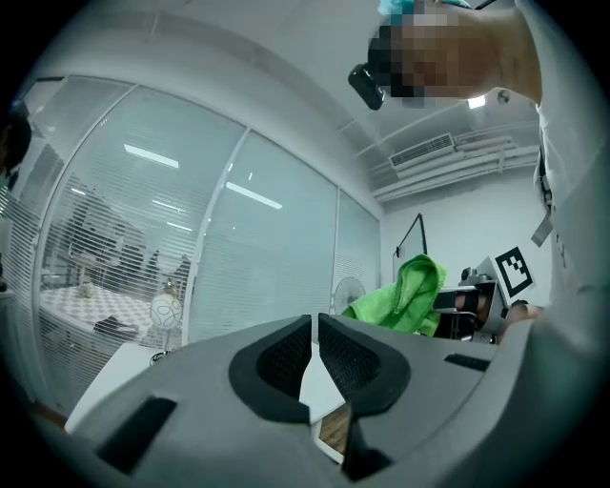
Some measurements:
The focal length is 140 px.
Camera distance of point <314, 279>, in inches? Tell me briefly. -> In camera coordinates, point <314, 279> has a depth of 45.4 in.
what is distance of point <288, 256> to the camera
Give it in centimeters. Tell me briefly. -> From the lens, point <288, 256> is about 103.8 cm away.
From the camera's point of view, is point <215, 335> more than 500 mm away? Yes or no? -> Yes
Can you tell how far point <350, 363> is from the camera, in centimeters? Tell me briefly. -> The distance from the camera to point <350, 363> is 6.5 cm.
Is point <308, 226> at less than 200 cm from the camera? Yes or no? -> Yes
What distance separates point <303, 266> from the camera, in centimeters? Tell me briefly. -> Looking through the camera, point <303, 266> is about 110.8 cm away.
